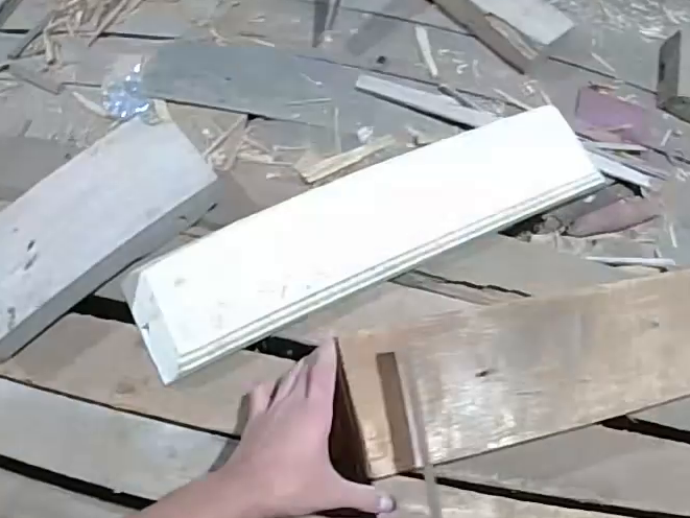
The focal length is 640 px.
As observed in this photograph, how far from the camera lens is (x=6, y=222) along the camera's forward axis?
52.1 cm

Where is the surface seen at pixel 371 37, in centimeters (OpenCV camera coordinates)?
(3.1, -30.3, 84.0)

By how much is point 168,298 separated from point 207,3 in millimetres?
498

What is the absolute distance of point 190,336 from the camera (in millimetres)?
523

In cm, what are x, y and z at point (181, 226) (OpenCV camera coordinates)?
(-14.9, -3.2, 57.7)

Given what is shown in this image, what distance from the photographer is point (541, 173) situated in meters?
0.624

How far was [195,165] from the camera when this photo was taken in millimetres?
552

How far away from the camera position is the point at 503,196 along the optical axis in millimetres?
606

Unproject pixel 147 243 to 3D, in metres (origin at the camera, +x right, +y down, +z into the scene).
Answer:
(-0.175, -0.017, 0.554)

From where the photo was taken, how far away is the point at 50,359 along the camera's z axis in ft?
1.742

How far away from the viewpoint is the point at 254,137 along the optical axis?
30.19 inches

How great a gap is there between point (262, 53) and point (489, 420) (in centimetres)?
56.2

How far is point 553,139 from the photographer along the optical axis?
653 mm

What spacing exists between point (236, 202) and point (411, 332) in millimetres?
212

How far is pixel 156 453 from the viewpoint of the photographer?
516mm
